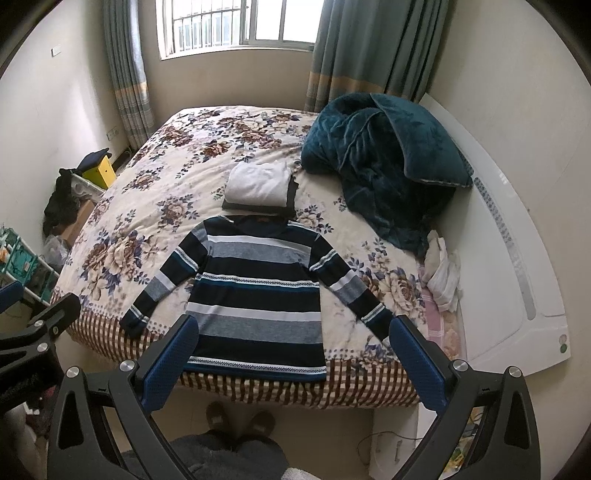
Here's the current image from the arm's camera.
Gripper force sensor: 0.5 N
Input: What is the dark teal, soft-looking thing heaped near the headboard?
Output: It looks like a bunched-up plush blanket or cover.
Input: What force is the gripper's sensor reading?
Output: The gripper's force sensor reads 0.5 N.
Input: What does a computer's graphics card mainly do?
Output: It mainly produces the images shown on the screen.
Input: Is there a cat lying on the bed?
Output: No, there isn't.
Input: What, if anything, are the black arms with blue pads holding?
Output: They don't appear to be gripping anything, though one blue pad is right by a sleeve cuff.
Input: Determine the distance from the striped sweater at (255, 292) to the floral bedspread at (177, 177).
Output: 68.0 centimetres
Input: please estimate depth for the floral bedspread at (177, 177)
Output: 92.3 centimetres
